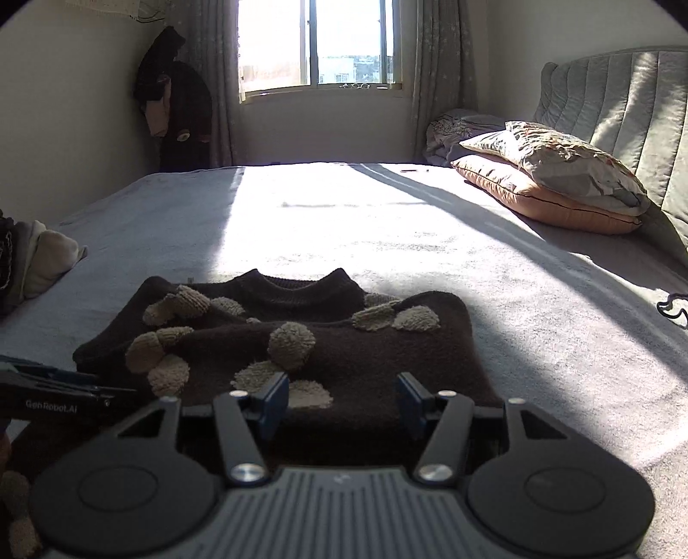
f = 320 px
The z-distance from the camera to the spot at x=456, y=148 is 154.6 cm.
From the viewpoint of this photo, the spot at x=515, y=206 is 65.2 cm away.
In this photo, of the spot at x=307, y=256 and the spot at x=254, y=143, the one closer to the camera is the spot at x=307, y=256.
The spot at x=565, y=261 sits 46.2 cm from the camera.
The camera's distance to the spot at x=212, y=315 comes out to 30.4 cm.
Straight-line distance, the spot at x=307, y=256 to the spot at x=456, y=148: 148.4 cm.
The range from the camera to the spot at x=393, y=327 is 27.7 cm.
